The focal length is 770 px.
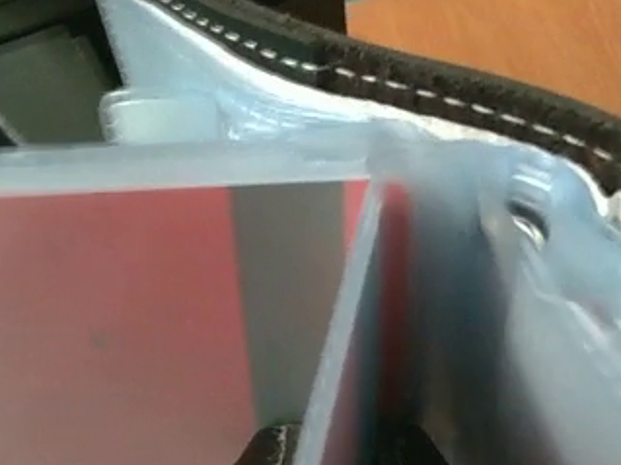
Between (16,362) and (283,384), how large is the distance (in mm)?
32

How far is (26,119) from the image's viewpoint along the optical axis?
123 millimetres

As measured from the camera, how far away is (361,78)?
76 mm

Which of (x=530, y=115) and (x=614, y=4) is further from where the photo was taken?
(x=614, y=4)

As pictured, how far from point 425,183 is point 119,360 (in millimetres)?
43

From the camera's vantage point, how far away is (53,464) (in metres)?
0.10

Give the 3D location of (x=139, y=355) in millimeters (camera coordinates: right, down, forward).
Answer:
(-20, 14, 91)

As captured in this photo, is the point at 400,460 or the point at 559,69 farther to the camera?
the point at 559,69

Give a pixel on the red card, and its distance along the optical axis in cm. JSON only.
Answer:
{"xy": [69, 339], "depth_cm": 9.1}

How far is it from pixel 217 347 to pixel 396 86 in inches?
1.43

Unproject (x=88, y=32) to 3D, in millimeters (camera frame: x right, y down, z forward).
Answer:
(-38, -35, 132)

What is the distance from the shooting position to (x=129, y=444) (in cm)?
10.0

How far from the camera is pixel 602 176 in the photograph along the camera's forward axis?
63mm

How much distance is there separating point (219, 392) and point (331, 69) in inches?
1.64

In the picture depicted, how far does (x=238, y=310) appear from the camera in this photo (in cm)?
8.5

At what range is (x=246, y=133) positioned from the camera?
85 mm

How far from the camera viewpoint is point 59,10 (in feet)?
0.43

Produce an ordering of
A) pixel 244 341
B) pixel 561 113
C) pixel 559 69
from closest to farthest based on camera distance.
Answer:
pixel 561 113, pixel 244 341, pixel 559 69
